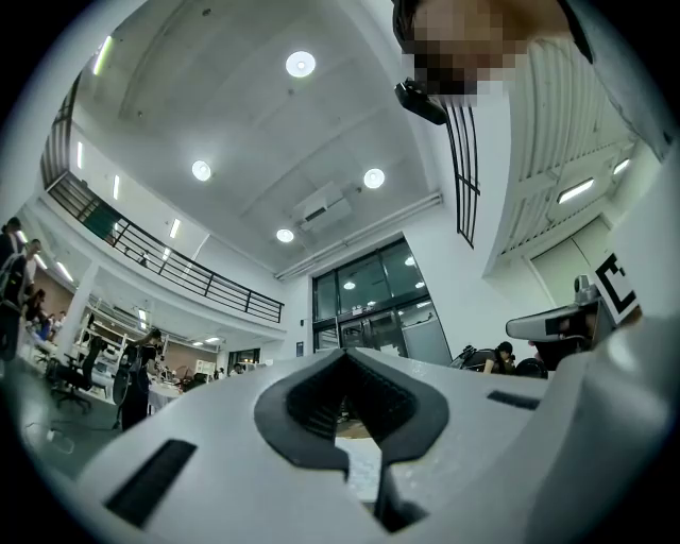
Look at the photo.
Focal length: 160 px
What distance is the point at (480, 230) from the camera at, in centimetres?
~258.7 centimetres
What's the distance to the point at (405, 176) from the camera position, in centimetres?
~435.3 centimetres
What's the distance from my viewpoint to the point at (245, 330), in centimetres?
~411.1 centimetres
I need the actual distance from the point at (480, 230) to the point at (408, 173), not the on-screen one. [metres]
~2.805 metres
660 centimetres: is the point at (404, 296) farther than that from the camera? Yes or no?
no
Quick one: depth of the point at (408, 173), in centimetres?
~426.8 centimetres
